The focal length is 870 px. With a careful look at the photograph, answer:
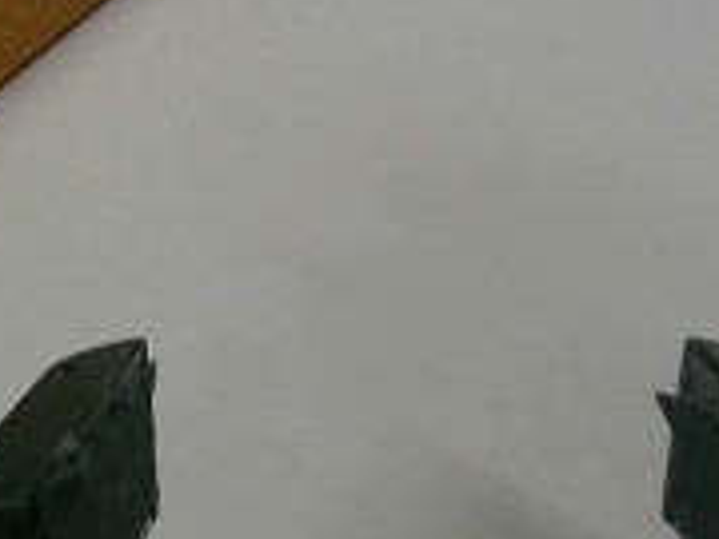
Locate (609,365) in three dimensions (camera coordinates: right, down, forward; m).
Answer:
(0.041, 0.016, 0.144)

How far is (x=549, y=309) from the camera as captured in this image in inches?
5.96

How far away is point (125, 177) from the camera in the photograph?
0.180 metres

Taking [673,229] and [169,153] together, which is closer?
[673,229]

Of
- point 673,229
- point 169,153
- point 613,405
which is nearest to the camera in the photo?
point 613,405

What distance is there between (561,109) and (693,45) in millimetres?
33

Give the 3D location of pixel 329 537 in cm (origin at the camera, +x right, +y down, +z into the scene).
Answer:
(-0.5, 4.1, 13.0)

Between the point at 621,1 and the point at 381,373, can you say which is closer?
the point at 381,373

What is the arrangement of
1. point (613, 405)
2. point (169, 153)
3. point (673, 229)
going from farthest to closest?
point (169, 153), point (673, 229), point (613, 405)

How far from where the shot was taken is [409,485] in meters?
0.134

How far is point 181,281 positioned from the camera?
0.163 m

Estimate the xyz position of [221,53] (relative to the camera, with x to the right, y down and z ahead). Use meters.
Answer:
(-0.031, -0.048, 0.201)

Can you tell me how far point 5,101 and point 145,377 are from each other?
129 millimetres

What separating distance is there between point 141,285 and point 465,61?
0.084 metres

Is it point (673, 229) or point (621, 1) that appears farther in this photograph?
point (621, 1)

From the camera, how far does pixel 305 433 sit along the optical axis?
14.1 cm

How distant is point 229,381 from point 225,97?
0.071 meters

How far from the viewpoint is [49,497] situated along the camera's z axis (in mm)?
66

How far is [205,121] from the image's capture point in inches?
7.41

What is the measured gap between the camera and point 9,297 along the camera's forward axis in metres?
0.164

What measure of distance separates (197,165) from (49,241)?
3.3 centimetres

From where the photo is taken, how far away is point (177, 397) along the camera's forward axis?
5.82 inches
